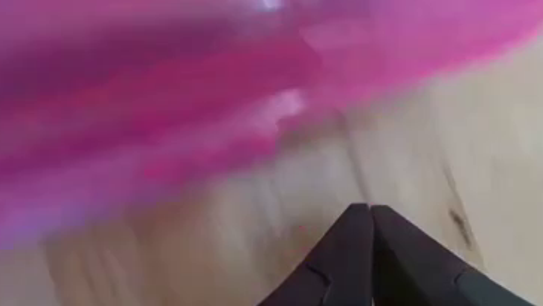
Measured from the camera, is pixel column 31, row 184 farther than pixel column 452, row 280?
Yep.
Which one is more distant from the lens: pixel column 85, row 153 or pixel column 505, row 159?
Pixel column 505, row 159.
I'd like the distance from the camera to pixel column 121, row 290.
About 11.8 cm.
At what distance from the camera does pixel column 48, row 171 appear?
About 11.2 cm.
Estimate the distance that separates pixel column 505, row 159 and pixel column 31, row 184.
About 12.6 cm.
